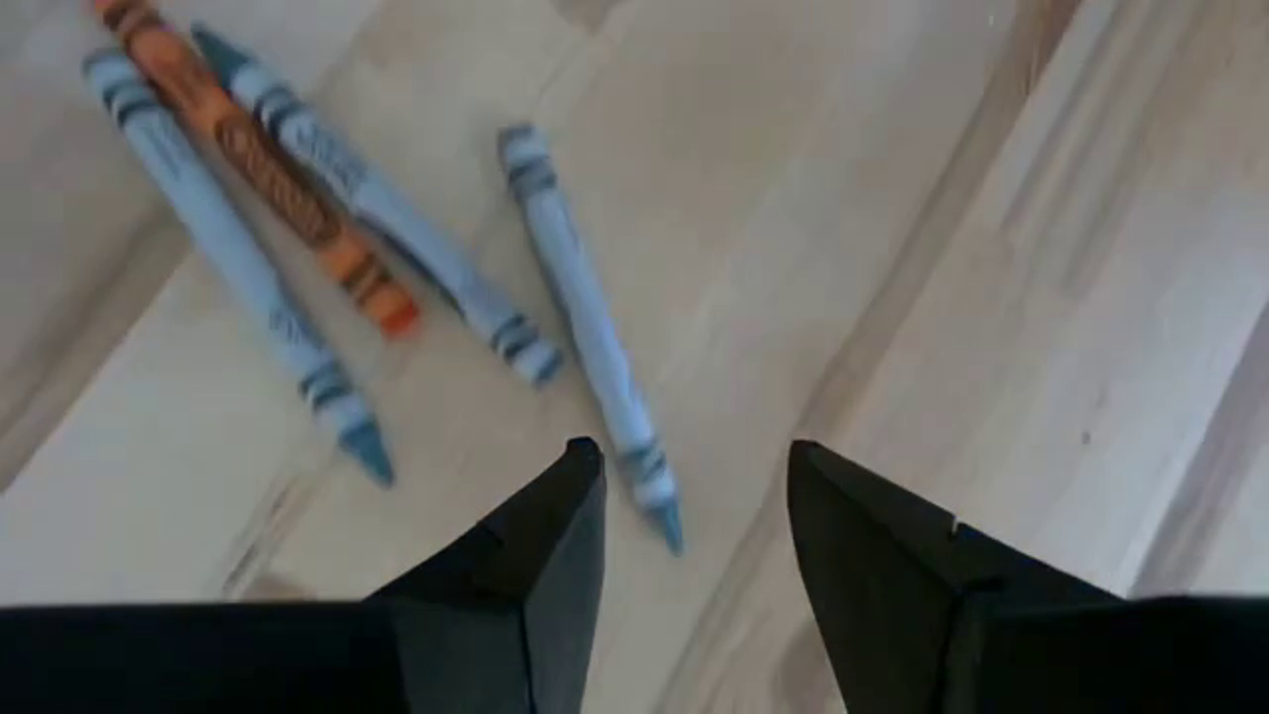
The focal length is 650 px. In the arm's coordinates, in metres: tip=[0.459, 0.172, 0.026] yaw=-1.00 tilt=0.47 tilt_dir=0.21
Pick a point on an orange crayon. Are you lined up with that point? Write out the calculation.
Orange crayon: at (173, 68)
Where the gripper would land: (672, 454)
Error right in the image ≈ -0.096 m
Error up in the image ≈ 0.071 m
Image right, in the arm's axes = (cos(yaw), sin(yaw)) = (cos(-1.00), sin(-1.00)) = (0.540, -0.841)
Image up, in the arm's axes = (-sin(yaw), cos(yaw)) = (0.841, 0.540)
Move = error right · image right + error up · image up = -0.096 · (0.540, -0.841) + 0.071 · (0.841, 0.540) = (0.008, 0.119) m
Target = tip + move = (0.459, 0.172) + (0.008, 0.119) = (0.467, 0.291) m
Distance to move = √(0.008² + 0.119²) = 0.119 m
Lined up (within 0.02 m)? 0.119 ≥ 0.02, so no
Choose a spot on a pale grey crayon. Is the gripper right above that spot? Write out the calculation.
Pale grey crayon: at (314, 145)
Where the gripper would land: (672, 454)
Error right in the image ≈ -0.071 m
Error up in the image ≈ 0.059 m
Image right, in the arm's axes = (cos(yaw), sin(yaw)) = (cos(-1.00), sin(-1.00)) = (0.540, -0.841)
Image up, in the arm's axes = (-sin(yaw), cos(yaw)) = (0.841, 0.540)
Move = error right · image right + error up · image up = -0.071 · (0.540, -0.841) + 0.059 · (0.841, 0.540) = (0.011, 0.092) m
Target = tip + move = (0.459, 0.172) + (0.011, 0.092) = (0.470, 0.264) m
Distance to move = √(0.011² + 0.092²) = 0.093 m
Lined up (within 0.02 m)? 0.093 ≥ 0.02, so no
